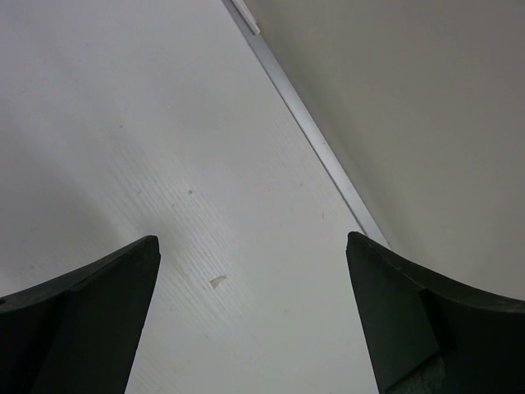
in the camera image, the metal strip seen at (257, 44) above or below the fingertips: Above.
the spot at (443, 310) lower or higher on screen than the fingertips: Lower.
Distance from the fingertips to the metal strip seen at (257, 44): 296 mm.
